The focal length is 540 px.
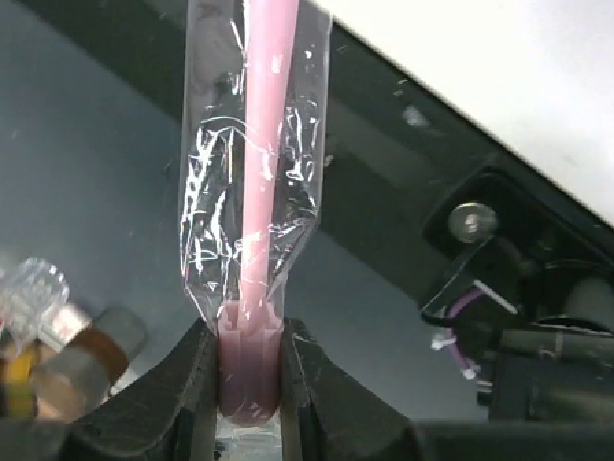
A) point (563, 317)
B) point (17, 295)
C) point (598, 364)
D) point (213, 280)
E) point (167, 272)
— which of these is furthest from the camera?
point (17, 295)

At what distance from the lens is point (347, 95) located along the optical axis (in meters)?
0.359

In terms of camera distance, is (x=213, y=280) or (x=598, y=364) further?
(x=598, y=364)

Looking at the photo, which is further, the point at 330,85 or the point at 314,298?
the point at 314,298

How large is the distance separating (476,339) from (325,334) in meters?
0.132

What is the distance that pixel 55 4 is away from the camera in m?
0.406

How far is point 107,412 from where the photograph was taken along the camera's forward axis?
76 mm

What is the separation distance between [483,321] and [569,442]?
40.3 cm

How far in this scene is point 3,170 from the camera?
0.545m

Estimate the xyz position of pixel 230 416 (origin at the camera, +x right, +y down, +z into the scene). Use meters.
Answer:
(-0.018, 0.043, 0.123)

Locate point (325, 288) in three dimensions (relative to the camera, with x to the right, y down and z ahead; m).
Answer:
(0.015, 0.050, 0.459)

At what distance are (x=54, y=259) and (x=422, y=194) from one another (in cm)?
43.4

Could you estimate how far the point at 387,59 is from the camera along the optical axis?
0.339 m

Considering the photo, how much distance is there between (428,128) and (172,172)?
21.7 cm

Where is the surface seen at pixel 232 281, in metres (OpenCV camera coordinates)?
(-0.017, 0.012, 0.123)

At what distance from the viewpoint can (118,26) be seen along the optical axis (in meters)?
0.395

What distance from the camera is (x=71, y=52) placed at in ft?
1.397

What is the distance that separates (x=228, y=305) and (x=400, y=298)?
0.323 meters

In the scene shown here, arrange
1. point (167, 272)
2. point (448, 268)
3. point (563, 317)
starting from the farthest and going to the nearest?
point (167, 272) > point (448, 268) > point (563, 317)

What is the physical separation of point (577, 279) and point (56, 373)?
0.469m

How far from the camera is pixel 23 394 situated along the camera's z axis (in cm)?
90.9

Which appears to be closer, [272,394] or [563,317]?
[272,394]

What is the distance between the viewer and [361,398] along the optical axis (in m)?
0.086
